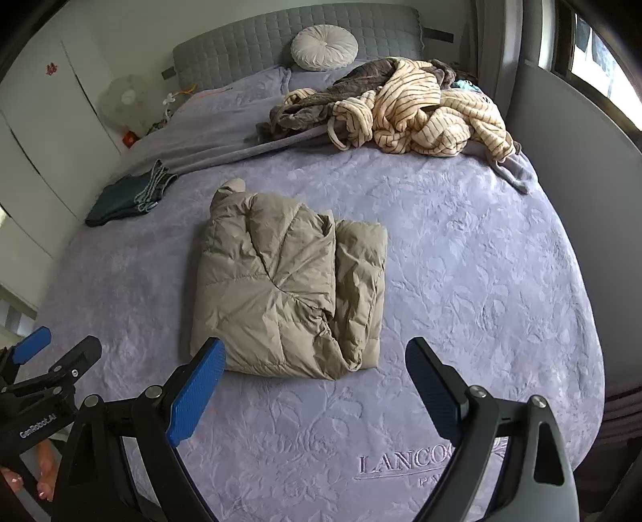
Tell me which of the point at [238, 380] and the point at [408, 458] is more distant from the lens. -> The point at [238, 380].
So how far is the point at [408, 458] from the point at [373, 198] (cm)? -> Approximately 49.8cm.
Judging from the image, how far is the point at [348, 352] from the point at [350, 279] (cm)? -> Approximately 9.9cm.
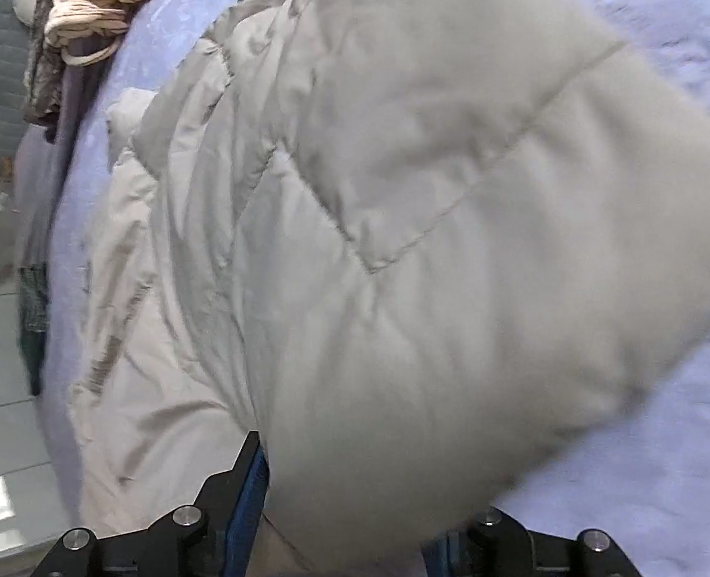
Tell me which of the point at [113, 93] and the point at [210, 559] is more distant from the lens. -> The point at [113, 93].
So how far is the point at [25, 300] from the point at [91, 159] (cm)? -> Approximately 52.8cm.
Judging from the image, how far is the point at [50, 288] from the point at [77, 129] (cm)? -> Approximately 37.0cm.
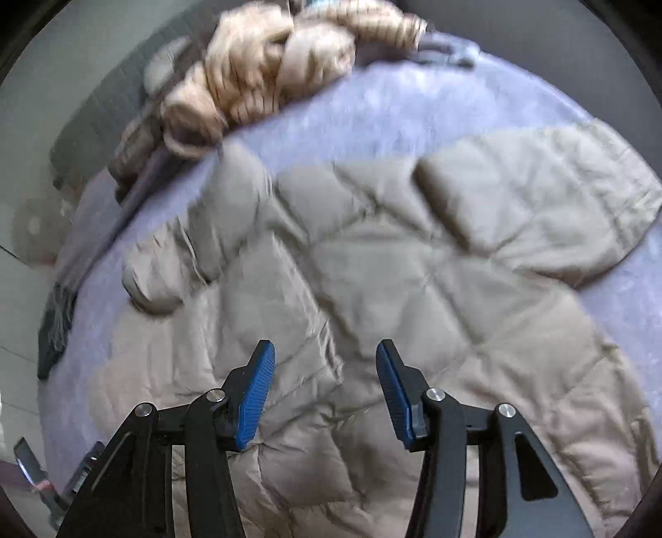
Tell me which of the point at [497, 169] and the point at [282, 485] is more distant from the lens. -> The point at [497, 169].
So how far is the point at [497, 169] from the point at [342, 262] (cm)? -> Approximately 16.7cm.
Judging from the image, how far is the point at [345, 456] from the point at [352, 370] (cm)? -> Approximately 6.5cm.
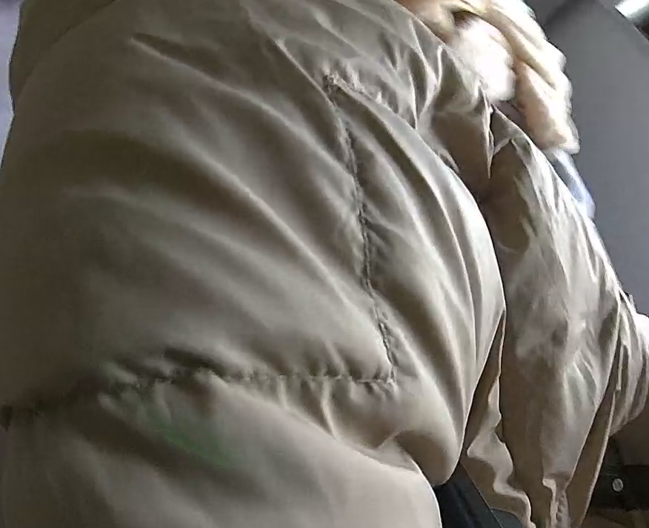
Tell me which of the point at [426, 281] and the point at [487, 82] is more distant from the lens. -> The point at [487, 82].
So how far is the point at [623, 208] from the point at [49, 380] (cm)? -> Approximately 134.7cm.
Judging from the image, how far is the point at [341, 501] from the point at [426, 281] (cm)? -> Approximately 4.2cm.
